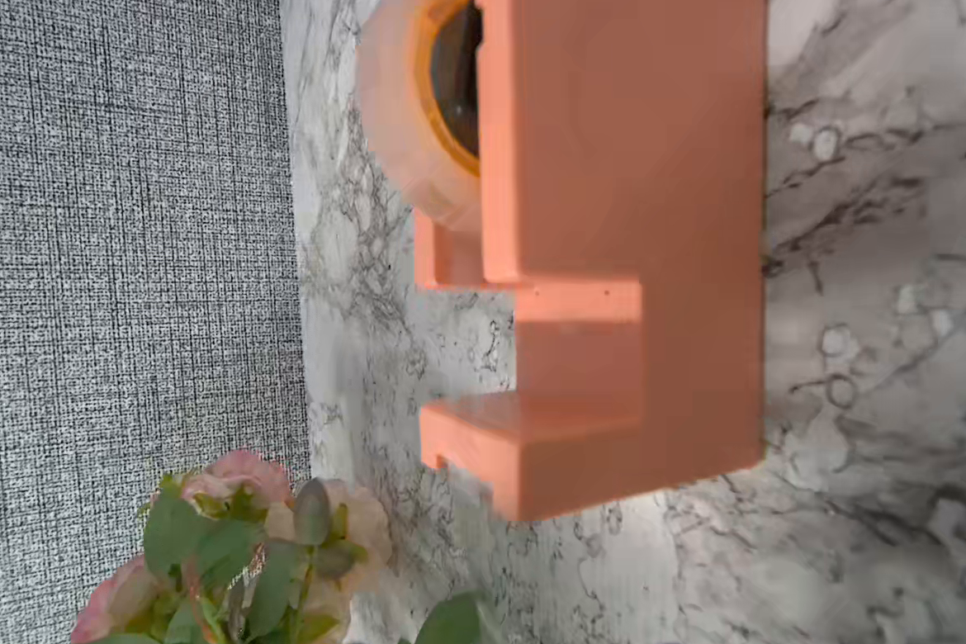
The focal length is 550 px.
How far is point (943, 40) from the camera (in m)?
0.084
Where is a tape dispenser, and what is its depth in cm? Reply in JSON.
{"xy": [607, 231], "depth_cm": 9.3}
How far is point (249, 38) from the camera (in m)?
0.671
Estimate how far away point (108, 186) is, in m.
0.603
